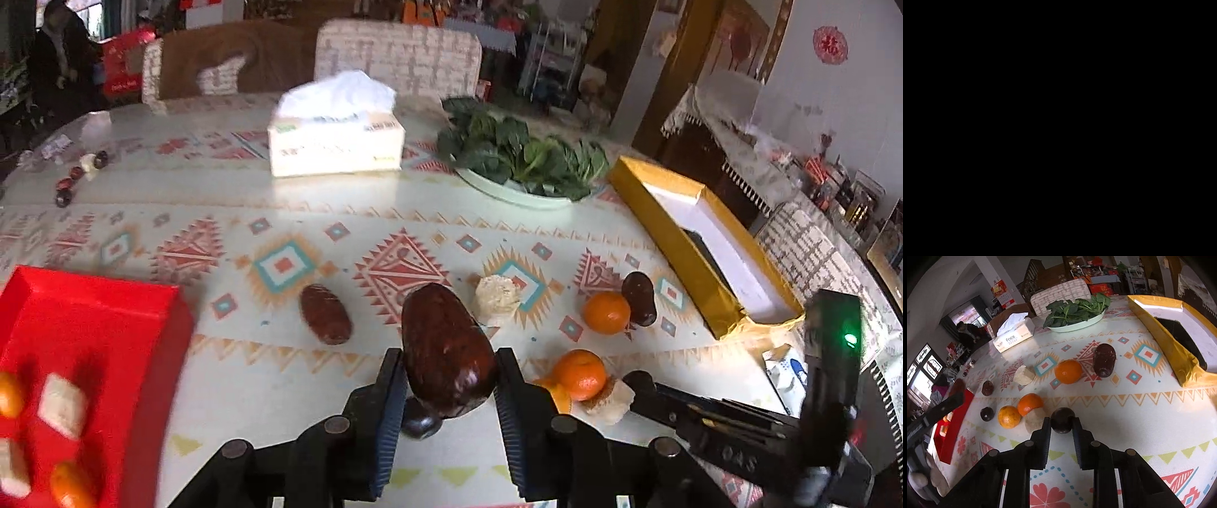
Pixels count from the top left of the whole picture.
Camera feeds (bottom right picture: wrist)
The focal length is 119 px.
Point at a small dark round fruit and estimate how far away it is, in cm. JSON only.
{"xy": [1063, 420], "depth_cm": 11.7}
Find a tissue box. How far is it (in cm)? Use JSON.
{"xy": [1014, 335], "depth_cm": 33.6}
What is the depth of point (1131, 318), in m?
0.221
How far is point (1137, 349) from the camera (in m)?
0.157
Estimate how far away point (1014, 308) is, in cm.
71.0
